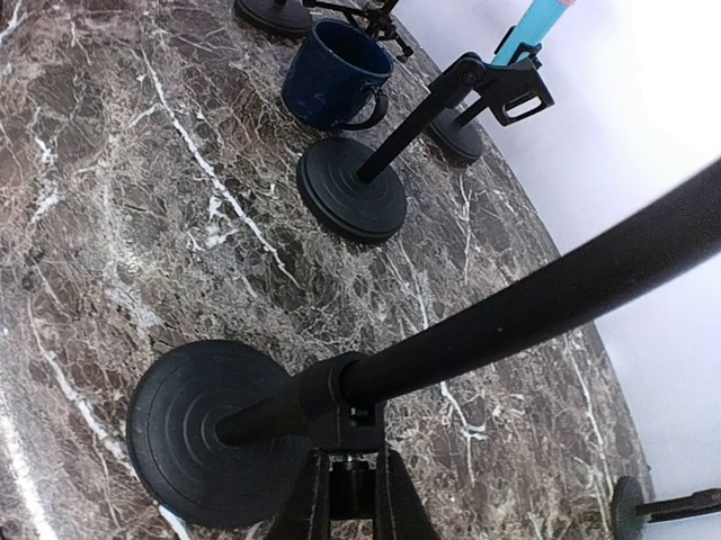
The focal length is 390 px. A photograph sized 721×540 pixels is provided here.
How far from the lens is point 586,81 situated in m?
0.475

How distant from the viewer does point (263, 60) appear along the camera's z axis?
0.379 meters

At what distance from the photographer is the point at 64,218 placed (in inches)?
8.02

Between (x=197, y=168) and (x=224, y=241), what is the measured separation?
67mm

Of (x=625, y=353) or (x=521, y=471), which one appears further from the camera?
(x=625, y=353)

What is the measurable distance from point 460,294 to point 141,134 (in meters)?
0.323

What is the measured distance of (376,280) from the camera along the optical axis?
1.055ft

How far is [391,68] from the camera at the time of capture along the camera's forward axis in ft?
1.102

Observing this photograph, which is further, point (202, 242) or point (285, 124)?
point (285, 124)

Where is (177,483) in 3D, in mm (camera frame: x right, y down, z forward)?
(-92, 113, 170)

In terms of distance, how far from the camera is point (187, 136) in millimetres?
284

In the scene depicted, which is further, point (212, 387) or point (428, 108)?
point (428, 108)

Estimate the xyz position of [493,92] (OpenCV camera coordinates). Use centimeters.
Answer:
(10.2, -12.6, 24.1)

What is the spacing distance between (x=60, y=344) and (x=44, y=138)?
15.8 centimetres

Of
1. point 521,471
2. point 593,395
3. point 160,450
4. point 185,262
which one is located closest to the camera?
point 160,450

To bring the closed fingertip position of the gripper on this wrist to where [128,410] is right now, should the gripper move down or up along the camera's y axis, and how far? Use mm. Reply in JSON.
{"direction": "down", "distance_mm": 24}

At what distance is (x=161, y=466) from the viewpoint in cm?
17.0

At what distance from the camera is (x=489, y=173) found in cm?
53.0

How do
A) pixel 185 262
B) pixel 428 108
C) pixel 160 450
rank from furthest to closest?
pixel 428 108
pixel 185 262
pixel 160 450

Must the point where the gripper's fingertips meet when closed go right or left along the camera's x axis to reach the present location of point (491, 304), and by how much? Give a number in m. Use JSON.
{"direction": "right", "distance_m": 0.023}

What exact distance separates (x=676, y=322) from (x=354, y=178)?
1.769 ft

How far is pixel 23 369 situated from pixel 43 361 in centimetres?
1.4

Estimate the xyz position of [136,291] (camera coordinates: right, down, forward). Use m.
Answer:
(-0.132, 0.013, 0.214)

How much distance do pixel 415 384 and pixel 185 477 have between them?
0.545ft

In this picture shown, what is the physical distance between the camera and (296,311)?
270 millimetres

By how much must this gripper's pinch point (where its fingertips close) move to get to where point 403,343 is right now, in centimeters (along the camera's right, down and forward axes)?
(1.1, -3.7, -1.7)

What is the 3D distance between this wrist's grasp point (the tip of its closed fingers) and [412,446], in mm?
198
